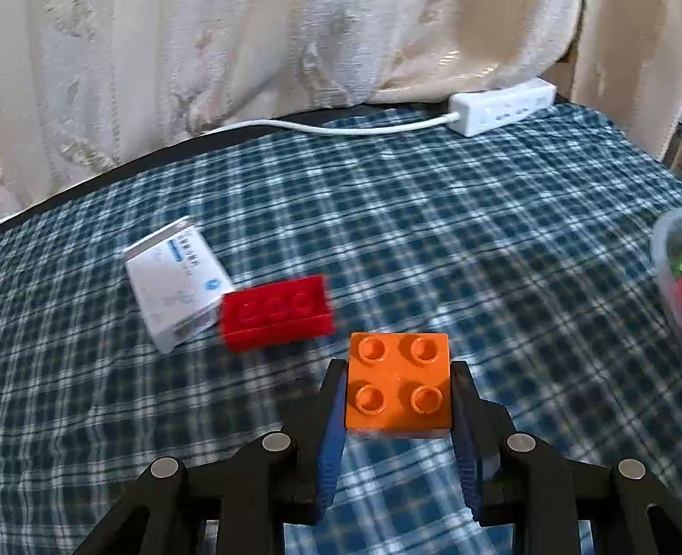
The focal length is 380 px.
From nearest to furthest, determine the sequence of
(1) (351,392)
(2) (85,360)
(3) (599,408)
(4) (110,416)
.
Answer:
(1) (351,392)
(3) (599,408)
(4) (110,416)
(2) (85,360)

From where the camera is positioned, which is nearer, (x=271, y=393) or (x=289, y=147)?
(x=271, y=393)

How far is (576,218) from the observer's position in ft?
0.91

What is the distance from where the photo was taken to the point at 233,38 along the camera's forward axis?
1.102ft

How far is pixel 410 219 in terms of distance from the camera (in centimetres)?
29.0

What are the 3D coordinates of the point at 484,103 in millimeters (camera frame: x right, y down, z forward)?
(154, -194, 362)

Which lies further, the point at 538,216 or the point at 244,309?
the point at 538,216

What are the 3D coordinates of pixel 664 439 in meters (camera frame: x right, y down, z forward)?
(0.184, 0.098, 0.144)

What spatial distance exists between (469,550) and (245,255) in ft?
0.79

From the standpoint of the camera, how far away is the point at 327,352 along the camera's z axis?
217 mm

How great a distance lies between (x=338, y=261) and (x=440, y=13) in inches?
14.00

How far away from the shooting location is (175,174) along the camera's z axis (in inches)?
14.82

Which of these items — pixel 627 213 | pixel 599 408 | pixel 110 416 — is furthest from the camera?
pixel 627 213

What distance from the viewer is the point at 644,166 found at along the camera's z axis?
336 millimetres

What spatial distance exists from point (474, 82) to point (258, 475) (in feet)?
1.36

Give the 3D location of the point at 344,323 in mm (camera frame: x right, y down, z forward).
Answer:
(2, 28, 229)

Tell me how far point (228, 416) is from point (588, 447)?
0.650 feet

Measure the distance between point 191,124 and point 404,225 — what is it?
29.8cm

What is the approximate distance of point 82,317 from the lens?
25.0cm

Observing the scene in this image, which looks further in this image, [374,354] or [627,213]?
[627,213]

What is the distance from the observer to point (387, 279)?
25.1 cm

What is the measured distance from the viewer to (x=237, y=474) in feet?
0.22

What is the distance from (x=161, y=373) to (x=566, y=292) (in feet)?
0.90
